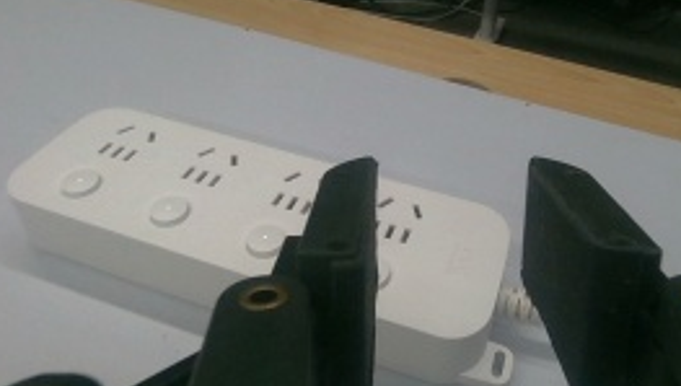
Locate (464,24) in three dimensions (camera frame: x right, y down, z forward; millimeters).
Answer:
(417, -564, 1833)

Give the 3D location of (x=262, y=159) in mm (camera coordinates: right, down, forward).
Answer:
(-33, -15, 250)

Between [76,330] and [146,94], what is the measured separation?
161mm

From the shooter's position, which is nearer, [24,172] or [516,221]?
[24,172]

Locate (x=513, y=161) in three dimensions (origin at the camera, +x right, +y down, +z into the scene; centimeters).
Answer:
(9.5, -1.7, 30.0)

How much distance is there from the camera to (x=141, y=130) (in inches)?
10.38

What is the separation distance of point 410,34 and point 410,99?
116mm

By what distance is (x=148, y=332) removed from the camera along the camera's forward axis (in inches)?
8.84

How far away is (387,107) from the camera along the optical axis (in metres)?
0.33

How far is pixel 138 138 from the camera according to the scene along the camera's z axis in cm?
25.9

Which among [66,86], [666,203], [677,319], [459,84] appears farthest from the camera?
[459,84]

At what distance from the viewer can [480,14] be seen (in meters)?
1.89

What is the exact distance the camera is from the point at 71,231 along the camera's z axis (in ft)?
0.76

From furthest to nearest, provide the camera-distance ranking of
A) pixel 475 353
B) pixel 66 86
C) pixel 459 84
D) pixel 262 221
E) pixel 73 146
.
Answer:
pixel 459 84, pixel 66 86, pixel 73 146, pixel 262 221, pixel 475 353

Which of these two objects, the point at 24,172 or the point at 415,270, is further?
the point at 24,172

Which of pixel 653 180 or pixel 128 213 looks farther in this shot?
pixel 653 180

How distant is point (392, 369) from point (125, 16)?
32.9 centimetres

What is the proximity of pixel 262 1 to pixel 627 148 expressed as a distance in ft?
1.03

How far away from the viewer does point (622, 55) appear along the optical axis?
1.69 m

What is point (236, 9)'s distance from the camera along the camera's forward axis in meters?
0.46

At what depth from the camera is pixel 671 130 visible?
352 millimetres

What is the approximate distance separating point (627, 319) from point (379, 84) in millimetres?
294

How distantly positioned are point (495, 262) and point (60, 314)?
16.9cm
